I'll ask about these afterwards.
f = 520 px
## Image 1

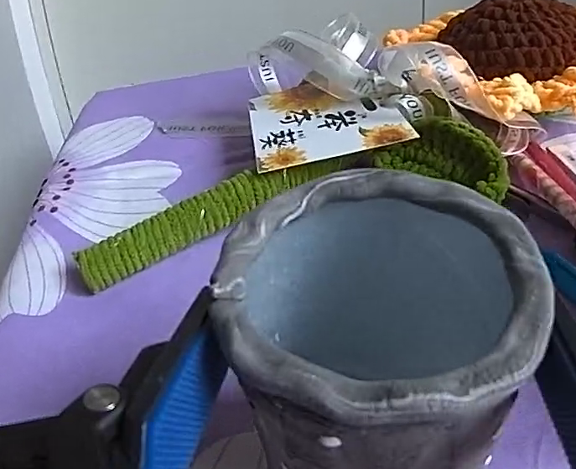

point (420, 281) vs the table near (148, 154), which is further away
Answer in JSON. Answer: {"value": "table near (148, 154)"}
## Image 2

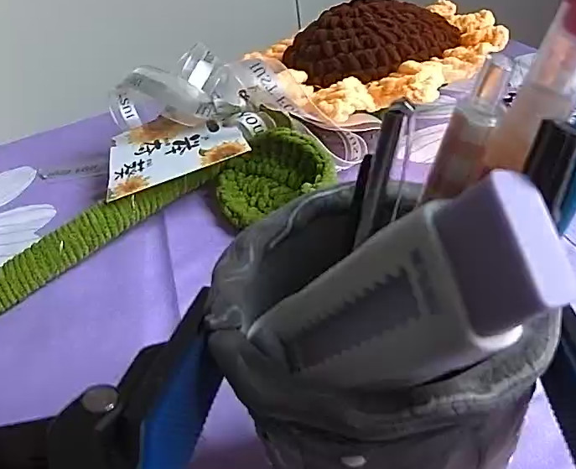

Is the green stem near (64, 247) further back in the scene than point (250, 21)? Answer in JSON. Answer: {"value": false}
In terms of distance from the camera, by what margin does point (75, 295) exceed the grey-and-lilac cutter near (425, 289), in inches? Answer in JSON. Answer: {"value_in": 7.7}
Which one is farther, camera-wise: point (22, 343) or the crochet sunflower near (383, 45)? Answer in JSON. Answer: {"value": "crochet sunflower near (383, 45)"}
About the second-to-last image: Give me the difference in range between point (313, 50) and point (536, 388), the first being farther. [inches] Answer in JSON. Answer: {"value_in": 5.1}
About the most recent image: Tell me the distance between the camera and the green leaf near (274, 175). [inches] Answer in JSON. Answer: {"value_in": 11.9}
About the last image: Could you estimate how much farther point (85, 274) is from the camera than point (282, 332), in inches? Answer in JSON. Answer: {"value_in": 7.2}
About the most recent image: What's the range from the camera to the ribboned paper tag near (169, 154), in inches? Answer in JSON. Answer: {"value_in": 12.6}
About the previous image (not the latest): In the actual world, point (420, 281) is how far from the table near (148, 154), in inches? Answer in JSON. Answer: {"value_in": 11.3}
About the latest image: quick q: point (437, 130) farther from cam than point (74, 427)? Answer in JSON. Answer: {"value": true}
